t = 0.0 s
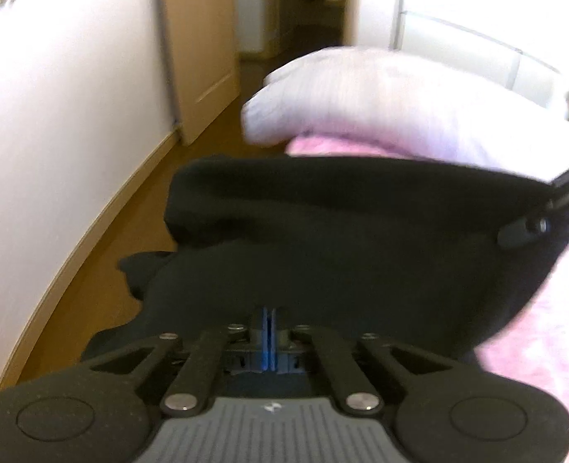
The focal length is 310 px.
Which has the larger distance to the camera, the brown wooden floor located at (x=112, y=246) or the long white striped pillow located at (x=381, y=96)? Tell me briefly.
Probably the brown wooden floor.
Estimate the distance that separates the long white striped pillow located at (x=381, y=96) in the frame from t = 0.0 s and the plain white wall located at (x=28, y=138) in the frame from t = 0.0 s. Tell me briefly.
Around 0.922 m.
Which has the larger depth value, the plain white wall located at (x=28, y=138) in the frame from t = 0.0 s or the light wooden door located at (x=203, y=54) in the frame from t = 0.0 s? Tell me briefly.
It's the light wooden door.
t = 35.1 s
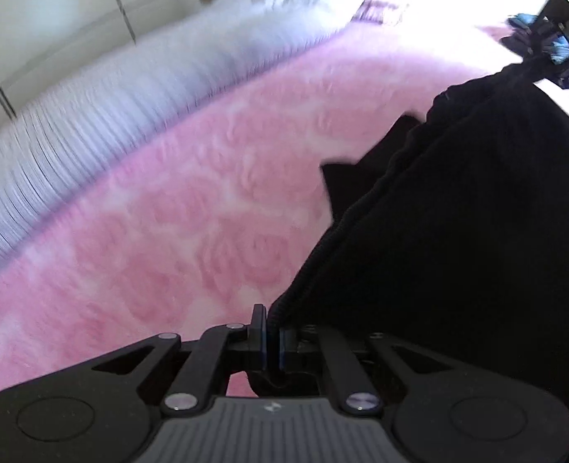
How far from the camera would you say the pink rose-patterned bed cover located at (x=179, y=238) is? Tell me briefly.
Roughly 0.331 m from the viewpoint.
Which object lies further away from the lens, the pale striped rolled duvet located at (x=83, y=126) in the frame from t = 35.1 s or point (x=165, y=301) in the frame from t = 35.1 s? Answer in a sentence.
That's the pale striped rolled duvet located at (x=83, y=126) in the frame from t = 35.1 s.
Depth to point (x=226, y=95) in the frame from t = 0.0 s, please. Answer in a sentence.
Point (x=226, y=95) in the frame from t = 0.0 s sits about 1.616 m away.
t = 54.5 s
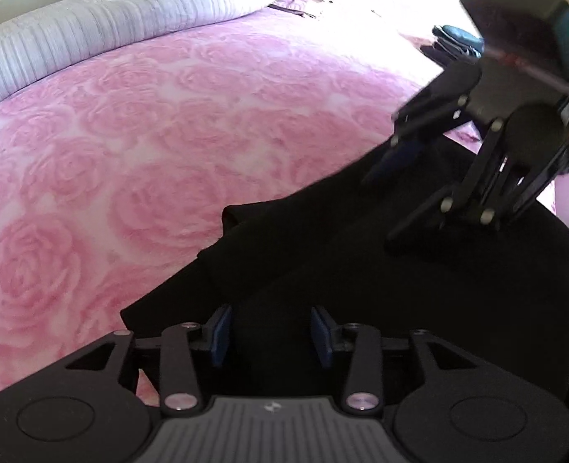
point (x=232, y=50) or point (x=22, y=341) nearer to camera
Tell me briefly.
That's point (x=22, y=341).
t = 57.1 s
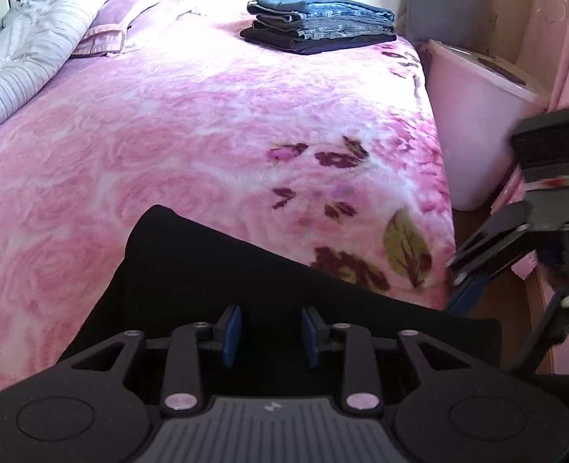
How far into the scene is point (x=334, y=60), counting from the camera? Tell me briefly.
It's 0.532 m away.
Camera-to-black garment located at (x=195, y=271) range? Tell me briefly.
About 0.160 m.
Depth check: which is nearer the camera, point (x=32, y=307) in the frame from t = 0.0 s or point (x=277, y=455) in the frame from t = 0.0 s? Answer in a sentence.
That would be point (x=277, y=455) in the frame from t = 0.0 s.
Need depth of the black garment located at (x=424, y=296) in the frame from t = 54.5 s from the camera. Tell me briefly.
0.167 m from the camera.
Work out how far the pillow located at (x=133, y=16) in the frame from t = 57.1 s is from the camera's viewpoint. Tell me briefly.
0.588 m.
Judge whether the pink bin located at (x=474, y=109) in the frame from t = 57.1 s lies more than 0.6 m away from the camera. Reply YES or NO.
YES
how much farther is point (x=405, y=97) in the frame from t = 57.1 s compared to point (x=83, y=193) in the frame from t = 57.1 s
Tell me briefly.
About 0.154 m further away.
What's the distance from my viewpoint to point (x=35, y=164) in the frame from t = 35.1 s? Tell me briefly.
Approximately 0.364 m.
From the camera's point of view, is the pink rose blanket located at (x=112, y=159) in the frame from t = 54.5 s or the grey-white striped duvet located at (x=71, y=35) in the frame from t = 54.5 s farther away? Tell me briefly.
It would be the grey-white striped duvet.
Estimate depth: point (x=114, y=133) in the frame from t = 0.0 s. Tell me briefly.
Maybe 0.995 m.
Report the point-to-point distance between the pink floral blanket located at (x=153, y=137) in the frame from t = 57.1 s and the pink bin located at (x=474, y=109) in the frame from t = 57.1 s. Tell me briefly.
Best guess: 0.832 m.
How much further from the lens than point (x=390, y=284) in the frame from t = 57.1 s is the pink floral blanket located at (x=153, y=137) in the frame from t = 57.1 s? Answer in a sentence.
The pink floral blanket located at (x=153, y=137) in the frame from t = 57.1 s sits 0.125 m further back.
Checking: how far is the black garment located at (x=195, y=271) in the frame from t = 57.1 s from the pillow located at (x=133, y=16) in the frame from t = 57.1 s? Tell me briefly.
About 0.795 m.
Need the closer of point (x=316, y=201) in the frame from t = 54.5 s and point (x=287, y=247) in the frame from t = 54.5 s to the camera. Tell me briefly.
Point (x=287, y=247) in the frame from t = 54.5 s.
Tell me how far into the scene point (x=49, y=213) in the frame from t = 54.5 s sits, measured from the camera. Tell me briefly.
That's 0.212 m.
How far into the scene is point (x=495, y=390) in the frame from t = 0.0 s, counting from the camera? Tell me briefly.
It's 0.052 m away.
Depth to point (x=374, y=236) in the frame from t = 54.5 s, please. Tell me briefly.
Around 0.192 m.
